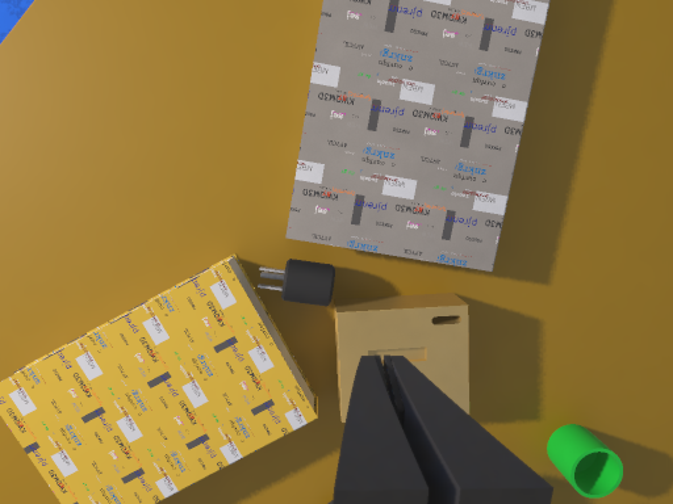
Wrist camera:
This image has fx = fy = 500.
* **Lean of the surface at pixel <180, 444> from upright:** 90°
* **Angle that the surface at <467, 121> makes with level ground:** 0°
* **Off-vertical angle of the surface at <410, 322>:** 90°
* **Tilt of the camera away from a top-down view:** 8°
